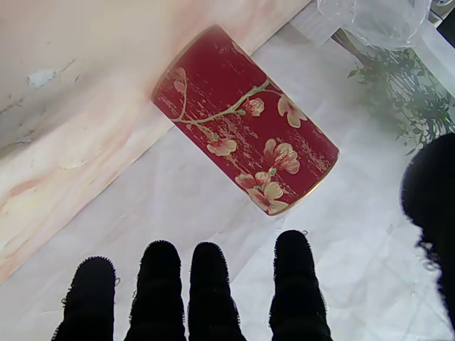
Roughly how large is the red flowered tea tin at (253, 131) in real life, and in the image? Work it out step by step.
Real span ~ 17.2 cm
Edges: (178, 56), (312, 190)
Span in the image = sqrt((312 - 178)**2 + (190 - 56)**2) = 190 px
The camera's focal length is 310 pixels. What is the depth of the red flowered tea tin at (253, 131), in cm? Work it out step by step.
Distance from the camera = focal length * real span / span in the image = 310 * 17.2 / 190 = 28.1 cm
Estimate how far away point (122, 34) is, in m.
0.178
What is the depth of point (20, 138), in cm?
17.4
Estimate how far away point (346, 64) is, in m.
0.749
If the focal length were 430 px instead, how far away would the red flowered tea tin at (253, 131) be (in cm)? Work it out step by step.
Distance from the camera = focal length * real span / span in the image = 430 * 17.2 / 190 = 38.9 cm
